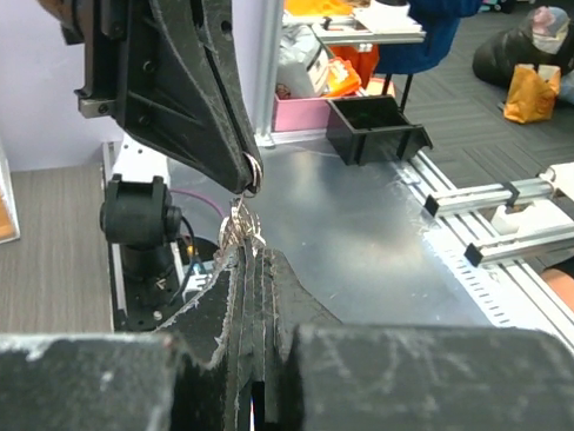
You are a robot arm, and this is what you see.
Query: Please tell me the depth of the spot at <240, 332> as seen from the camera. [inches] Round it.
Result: 3 in
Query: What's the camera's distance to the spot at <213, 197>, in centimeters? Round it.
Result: 75 cm
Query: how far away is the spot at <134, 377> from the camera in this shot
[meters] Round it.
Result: 0.03 m
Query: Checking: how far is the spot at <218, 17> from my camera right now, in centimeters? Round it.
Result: 22 cm
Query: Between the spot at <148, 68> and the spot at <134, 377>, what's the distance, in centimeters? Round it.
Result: 22 cm
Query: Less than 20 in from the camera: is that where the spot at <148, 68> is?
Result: Yes
